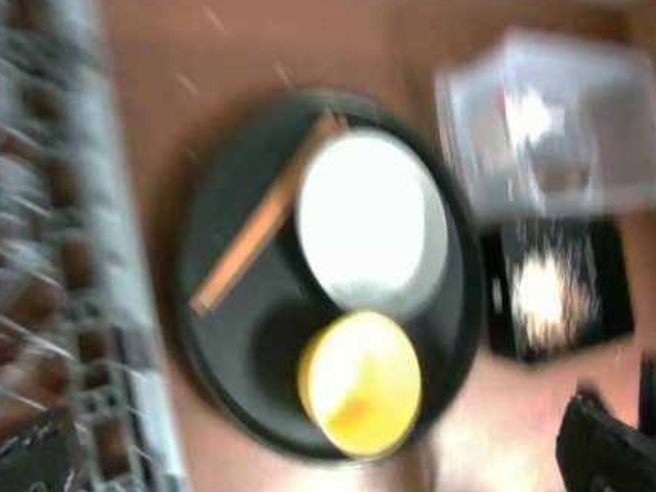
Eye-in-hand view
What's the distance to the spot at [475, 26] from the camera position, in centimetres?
roughly 67.5 cm
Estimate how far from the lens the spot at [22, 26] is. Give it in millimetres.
roughly 372 mm
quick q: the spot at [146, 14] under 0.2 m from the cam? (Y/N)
N
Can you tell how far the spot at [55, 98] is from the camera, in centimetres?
roughly 37.3 cm
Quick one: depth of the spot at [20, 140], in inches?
roughly 14.0 in
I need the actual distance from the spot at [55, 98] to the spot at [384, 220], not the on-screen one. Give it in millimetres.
roughly 325 mm
